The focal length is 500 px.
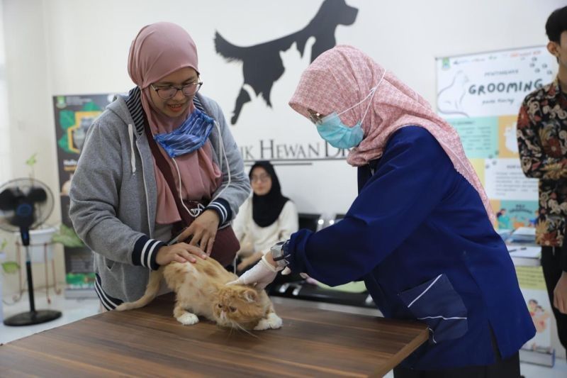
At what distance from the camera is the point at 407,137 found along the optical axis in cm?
133

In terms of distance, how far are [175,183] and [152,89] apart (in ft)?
1.08

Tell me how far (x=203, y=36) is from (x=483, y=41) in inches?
116

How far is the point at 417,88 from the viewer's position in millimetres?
4328

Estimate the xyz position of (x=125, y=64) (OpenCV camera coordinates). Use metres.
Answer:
(-1.95, -1.52, 6.20)

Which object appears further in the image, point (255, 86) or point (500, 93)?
point (255, 86)

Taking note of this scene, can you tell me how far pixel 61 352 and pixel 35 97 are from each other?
600cm

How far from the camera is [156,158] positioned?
1746 millimetres

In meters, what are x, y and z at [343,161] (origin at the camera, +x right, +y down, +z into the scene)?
(0.57, -0.26, 4.81)

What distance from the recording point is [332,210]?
4918 mm

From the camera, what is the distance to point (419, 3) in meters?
4.28

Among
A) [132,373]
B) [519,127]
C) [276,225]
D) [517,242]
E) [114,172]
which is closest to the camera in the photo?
[132,373]

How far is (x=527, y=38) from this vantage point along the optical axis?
12.5 ft

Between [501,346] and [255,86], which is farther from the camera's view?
[255,86]

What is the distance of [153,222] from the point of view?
67.4 inches

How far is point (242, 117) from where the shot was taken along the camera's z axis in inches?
213

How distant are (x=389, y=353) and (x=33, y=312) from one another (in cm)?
485

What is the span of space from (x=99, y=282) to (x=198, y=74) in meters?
0.84

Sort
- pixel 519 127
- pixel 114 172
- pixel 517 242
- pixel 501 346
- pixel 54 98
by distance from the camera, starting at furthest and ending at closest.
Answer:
pixel 54 98 > pixel 517 242 > pixel 519 127 > pixel 114 172 > pixel 501 346

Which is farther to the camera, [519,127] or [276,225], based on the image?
[276,225]

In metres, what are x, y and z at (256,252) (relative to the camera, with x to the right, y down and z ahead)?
(-0.25, 0.60, 4.71)

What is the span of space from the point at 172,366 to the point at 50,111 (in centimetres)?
631

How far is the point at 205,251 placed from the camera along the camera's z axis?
179 cm
